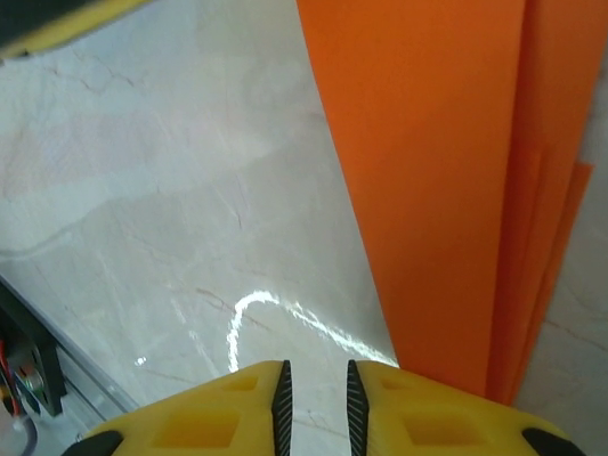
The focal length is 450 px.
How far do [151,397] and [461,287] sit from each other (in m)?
0.177

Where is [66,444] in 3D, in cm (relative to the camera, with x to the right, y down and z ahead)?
(-17.6, 16.1, 33.9)

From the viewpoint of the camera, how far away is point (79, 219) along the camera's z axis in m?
0.192

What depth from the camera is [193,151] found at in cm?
12.3

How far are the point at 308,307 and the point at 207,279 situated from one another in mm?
41

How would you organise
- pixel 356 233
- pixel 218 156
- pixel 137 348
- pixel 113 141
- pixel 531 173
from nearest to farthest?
pixel 531 173 → pixel 356 233 → pixel 218 156 → pixel 113 141 → pixel 137 348

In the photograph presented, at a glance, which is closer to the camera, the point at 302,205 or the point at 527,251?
the point at 527,251

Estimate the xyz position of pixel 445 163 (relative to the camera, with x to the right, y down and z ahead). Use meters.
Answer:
(0.021, -0.010, 0.067)

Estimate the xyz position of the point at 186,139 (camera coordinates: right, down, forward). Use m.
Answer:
(-0.032, -0.024, 0.123)

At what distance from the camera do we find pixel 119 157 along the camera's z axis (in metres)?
0.151

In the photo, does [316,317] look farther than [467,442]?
Yes

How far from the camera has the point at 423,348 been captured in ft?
0.262

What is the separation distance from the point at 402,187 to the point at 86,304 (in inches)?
7.79

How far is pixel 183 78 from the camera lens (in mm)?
115

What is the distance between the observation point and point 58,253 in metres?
0.223

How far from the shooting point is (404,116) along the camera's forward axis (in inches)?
2.71

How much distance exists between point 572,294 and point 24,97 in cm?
20.9

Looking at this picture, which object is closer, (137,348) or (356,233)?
(356,233)

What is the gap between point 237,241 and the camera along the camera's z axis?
0.405 ft

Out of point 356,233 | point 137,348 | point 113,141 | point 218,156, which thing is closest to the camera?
point 356,233

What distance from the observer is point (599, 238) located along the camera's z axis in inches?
2.57

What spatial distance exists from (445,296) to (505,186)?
2.1 cm
